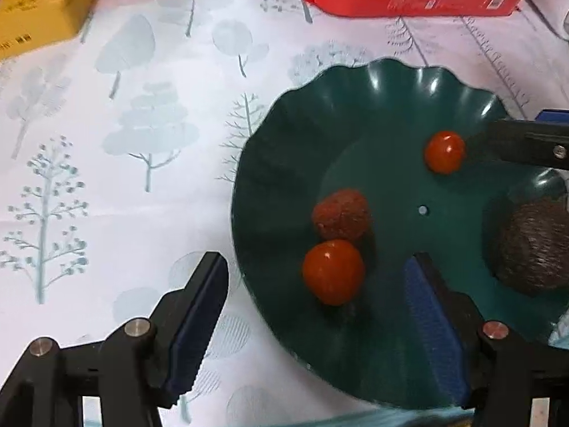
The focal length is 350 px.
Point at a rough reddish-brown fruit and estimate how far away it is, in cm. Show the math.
Pixel: (341, 214)
Opposite edges: (318, 233), (368, 203)
Apparent size = sqrt((368 - 318)^2 + (233 - 203)^2) = 58 px
True size: about 3.3 cm
Distance = focal length * true size / apparent size = 350 * 3.3 / 58 = 19.9 cm
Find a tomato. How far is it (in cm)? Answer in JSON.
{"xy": [332, 271], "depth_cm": 17.0}
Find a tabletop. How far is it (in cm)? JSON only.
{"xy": [85, 138], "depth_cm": 23.2}
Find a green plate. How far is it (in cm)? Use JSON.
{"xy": [434, 93], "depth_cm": 26.1}
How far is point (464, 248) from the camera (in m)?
0.21
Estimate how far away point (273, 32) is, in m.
0.30
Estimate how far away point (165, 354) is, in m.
0.06
